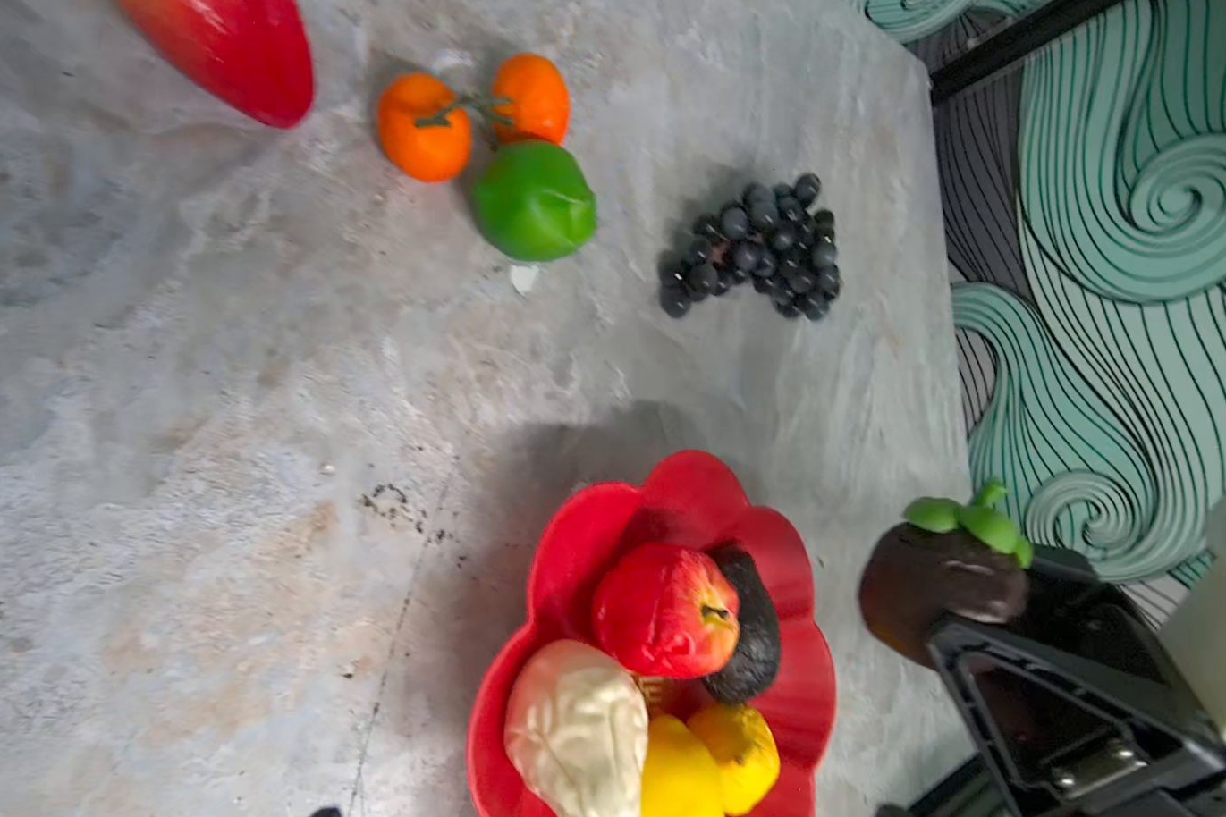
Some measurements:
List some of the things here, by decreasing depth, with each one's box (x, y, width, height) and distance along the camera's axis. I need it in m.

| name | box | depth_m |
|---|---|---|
| dark avocado | [702, 546, 80, 158] | 0.339 |
| yellow lemon | [687, 703, 93, 113] | 0.336 |
| orange tomato | [492, 54, 79, 91] | 0.300 |
| red apple | [593, 543, 146, 136] | 0.291 |
| green lime | [472, 140, 124, 122] | 0.289 |
| orange tomato | [377, 72, 95, 110] | 0.280 |

